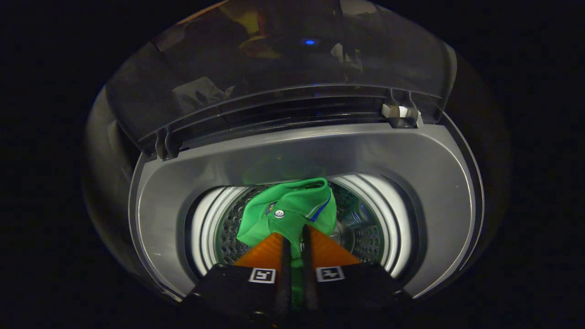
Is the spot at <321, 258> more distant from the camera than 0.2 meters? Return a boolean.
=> false
